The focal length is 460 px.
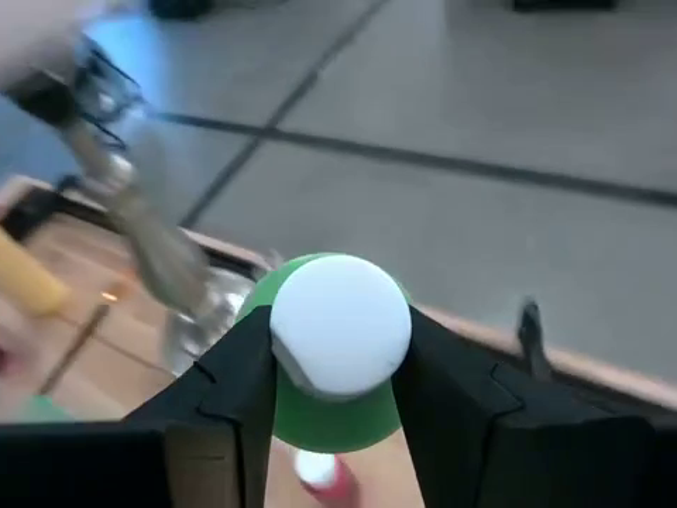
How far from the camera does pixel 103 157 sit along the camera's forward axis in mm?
292

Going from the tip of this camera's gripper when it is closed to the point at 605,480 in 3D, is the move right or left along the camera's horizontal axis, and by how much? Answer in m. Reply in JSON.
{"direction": "right", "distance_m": 0.024}

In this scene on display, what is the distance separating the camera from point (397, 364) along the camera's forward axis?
0.088 m

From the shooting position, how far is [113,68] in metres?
2.466

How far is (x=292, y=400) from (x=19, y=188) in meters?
0.863

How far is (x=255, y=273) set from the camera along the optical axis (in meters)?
0.487

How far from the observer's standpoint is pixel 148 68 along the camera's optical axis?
2.952 m

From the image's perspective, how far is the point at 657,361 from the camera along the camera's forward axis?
1.237 m

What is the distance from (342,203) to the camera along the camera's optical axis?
1810 mm

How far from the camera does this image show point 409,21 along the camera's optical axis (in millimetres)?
2607

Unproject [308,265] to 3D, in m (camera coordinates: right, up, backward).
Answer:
(-0.007, -0.002, -0.094)

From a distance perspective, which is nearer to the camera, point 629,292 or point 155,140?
point 629,292

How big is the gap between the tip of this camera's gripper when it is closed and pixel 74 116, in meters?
0.246

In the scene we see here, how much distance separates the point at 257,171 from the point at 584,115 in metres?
1.356

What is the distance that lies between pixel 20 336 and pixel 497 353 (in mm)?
569

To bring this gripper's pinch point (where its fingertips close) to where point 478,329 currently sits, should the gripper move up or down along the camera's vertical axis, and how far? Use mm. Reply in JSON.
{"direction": "down", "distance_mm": 54}

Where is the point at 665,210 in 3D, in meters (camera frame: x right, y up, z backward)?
(1.024, 0.136, -1.521)

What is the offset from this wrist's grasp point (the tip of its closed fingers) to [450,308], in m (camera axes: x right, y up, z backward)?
(0.339, -0.149, -1.327)

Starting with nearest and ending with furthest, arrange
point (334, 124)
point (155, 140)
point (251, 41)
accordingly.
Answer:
point (334, 124) < point (155, 140) < point (251, 41)

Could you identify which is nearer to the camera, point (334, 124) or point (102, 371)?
point (102, 371)

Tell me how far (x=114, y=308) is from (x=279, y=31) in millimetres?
2767

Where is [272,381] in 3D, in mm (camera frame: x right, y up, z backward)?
(-13, -25, -90)

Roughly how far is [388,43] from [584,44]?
940mm

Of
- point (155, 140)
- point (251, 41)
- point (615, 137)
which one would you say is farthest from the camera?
point (251, 41)

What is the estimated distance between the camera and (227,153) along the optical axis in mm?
2185

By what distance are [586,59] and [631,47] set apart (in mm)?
188
